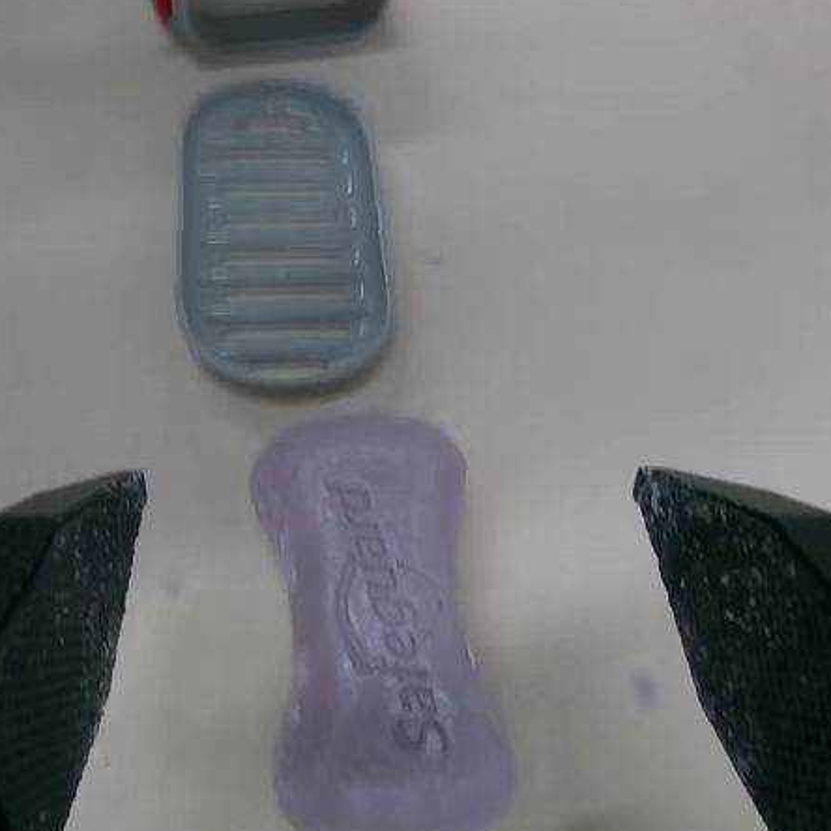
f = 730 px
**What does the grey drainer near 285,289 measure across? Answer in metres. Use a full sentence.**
The grey drainer near 285,289 measures 0.051 meters across.

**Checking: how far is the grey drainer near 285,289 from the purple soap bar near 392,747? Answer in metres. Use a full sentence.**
Between the grey drainer near 285,289 and the purple soap bar near 392,747, the distance is 0.109 meters.

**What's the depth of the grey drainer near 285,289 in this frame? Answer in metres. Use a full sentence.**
Measured from the camera, the grey drainer near 285,289 is 0.180 meters away.

